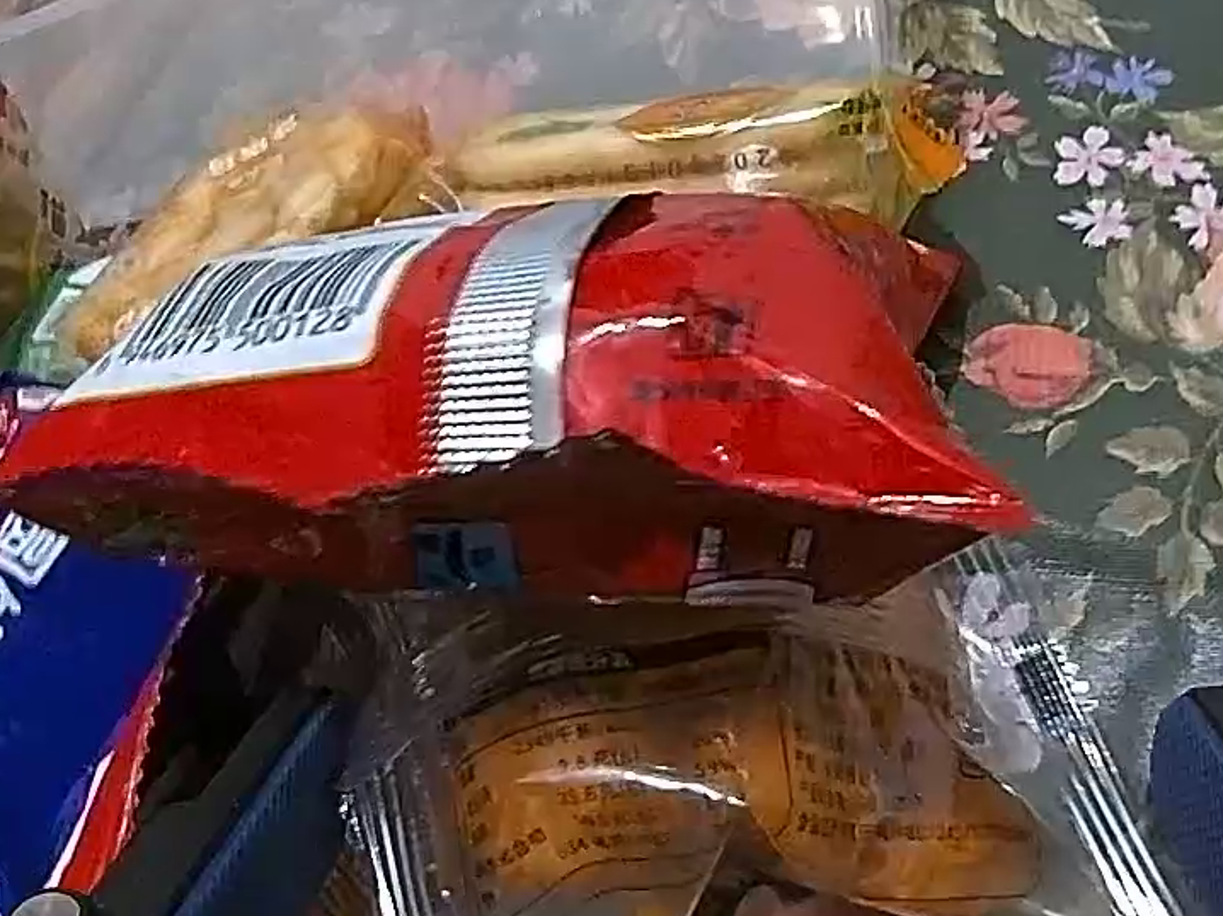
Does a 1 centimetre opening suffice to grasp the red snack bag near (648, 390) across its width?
no
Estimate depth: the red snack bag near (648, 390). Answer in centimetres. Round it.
7
